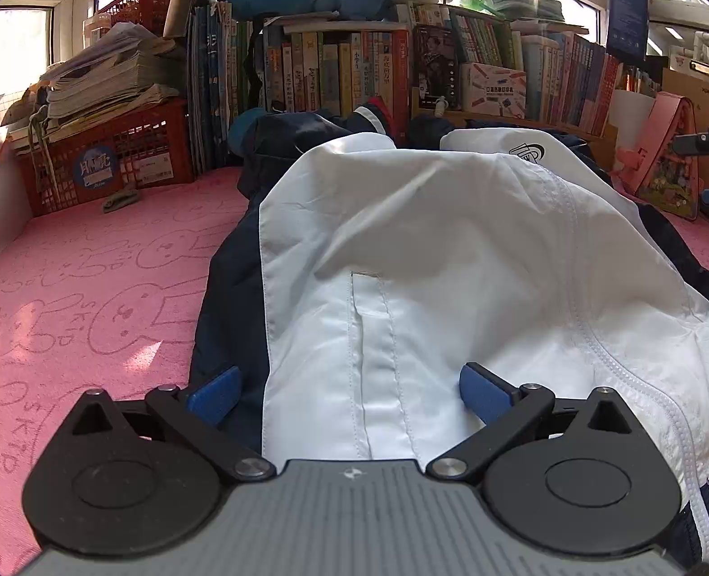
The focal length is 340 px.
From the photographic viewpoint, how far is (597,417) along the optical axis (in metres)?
0.07

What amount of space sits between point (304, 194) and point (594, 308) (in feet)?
0.58

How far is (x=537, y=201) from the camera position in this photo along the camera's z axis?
0.15m

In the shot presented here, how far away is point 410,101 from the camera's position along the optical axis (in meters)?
0.49

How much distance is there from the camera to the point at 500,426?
2.90 inches

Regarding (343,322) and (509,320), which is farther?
(509,320)

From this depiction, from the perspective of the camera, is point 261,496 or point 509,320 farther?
point 509,320

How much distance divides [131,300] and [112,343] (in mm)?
47

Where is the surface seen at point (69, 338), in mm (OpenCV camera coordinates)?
(-199, 35, 170)

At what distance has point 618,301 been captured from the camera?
0.15 m

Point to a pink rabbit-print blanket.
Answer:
(92, 275)

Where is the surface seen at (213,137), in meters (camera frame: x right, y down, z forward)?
(-0.220, -0.235, 0.456)

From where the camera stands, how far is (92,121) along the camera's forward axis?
31.8cm

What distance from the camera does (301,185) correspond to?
17.4 centimetres

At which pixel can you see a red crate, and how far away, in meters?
(105,163), 0.414 meters

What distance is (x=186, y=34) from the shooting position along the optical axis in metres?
0.35

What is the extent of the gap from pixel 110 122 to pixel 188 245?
13.11 inches
